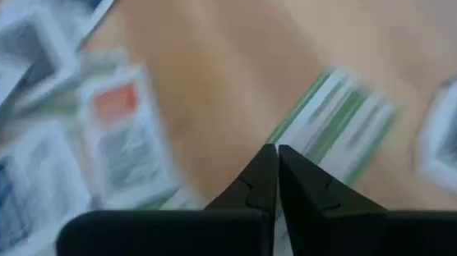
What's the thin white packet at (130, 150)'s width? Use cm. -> 3.2 centimetres.
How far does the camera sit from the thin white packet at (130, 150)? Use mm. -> 116 millimetres.
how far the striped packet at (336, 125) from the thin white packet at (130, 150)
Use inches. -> 3.6 inches.
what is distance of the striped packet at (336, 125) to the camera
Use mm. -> 120 millimetres.
